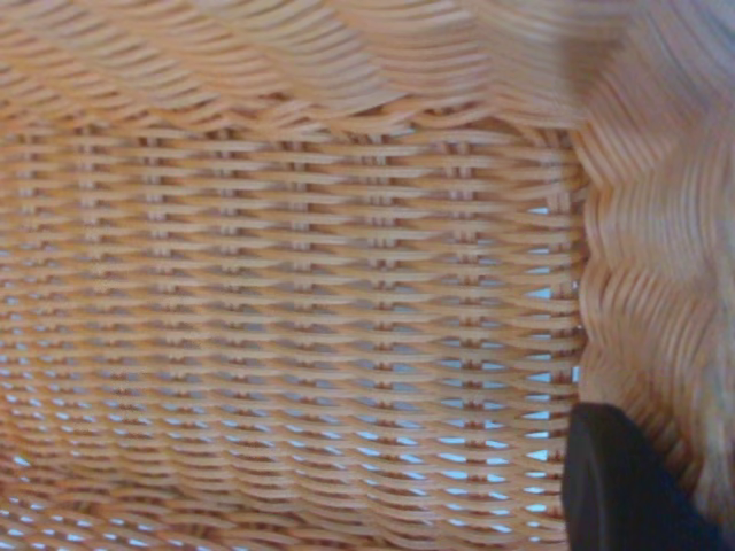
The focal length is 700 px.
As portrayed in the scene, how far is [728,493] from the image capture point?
0.104m

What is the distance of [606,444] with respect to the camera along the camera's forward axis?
0.107 metres

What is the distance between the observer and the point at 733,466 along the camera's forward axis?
104 millimetres

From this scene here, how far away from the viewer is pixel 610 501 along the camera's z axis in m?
0.093

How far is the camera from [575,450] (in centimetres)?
11.0
